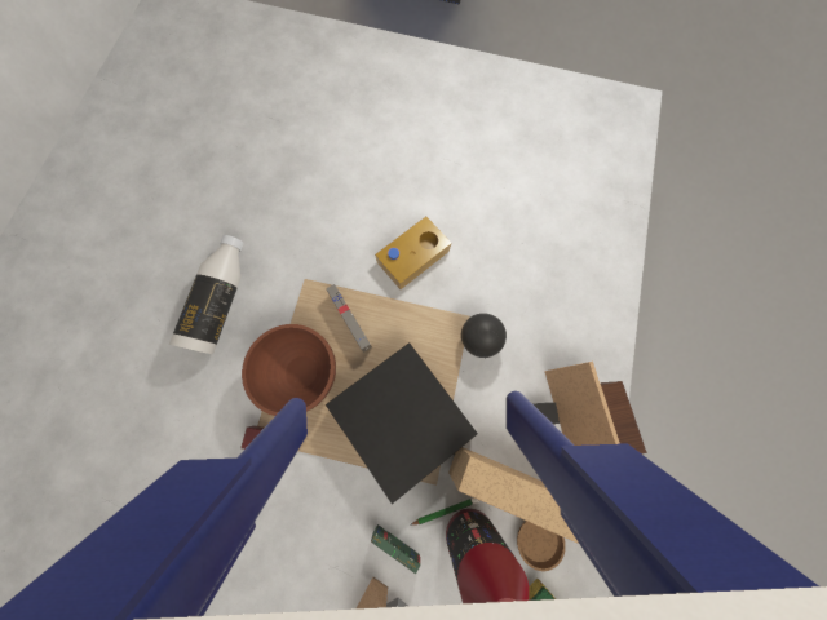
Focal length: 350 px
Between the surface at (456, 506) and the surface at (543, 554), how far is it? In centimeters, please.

12.8

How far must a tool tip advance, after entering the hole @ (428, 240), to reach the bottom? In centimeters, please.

2.1

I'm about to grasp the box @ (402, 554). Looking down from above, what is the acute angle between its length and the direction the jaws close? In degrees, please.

34

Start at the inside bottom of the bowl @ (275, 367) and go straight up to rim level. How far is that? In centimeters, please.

5.9

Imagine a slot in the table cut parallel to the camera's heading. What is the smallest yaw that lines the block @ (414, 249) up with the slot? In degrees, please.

47

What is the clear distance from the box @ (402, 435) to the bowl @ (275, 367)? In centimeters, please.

0.6

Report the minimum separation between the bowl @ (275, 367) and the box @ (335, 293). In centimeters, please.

3.5

